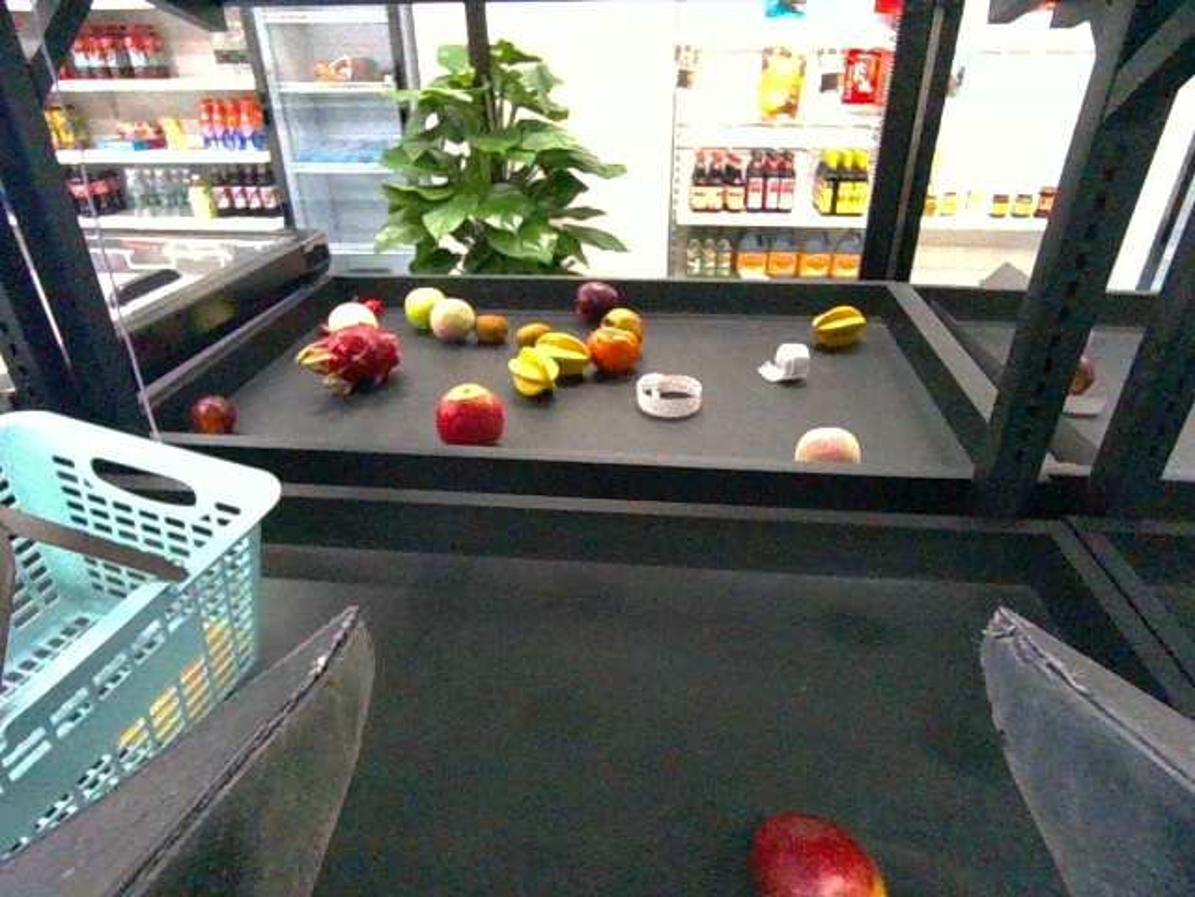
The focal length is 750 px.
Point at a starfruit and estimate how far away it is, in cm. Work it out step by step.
Position in the image: (835, 327)
Opposite edges: (817, 339), (863, 316)
Apparent size = √((863 − 817)² + (339 − 316)²) = 51 px
Physical size ≈ 9.2 cm
Depth = focal length × physical size / apparent size = 750 × 9.2 / 51 = 135.3 cm
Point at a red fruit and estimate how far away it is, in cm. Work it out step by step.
Position in the image: (359, 354)
Opposite edges: (315, 369), (396, 345)
Apparent size = √((396 − 315)² + (369 − 345)²) = 84 px
Physical size ≈ 13.4 cm
Depth = focal length × physical size / apparent size = 750 × 13.4 / 84 = 119.6 cm
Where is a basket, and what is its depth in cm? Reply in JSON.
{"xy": [172, 634], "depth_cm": 52.0}
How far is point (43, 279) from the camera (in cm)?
77.6
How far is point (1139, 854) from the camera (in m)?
0.074
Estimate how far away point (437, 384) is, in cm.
119.8
